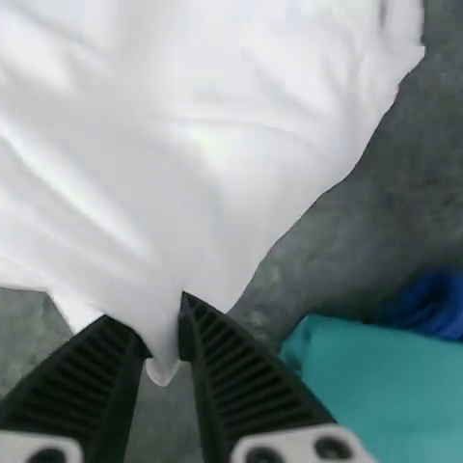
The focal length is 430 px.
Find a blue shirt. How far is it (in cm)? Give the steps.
Pixel: (449, 304)
Edges: (441, 339), (449, 271)
Apparent size = sqrt((449 - 441)^2 + (339 - 271)^2) = 68 px
Real size: about 3.3 cm
Distance from the camera = focal length * real size / apparent size = 430 * 3.3 / 68 = 20.9 cm
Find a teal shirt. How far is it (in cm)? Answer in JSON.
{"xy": [367, 377], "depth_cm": 22.1}
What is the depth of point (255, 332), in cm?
24.8
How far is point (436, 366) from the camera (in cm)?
21.3
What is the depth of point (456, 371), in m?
0.212
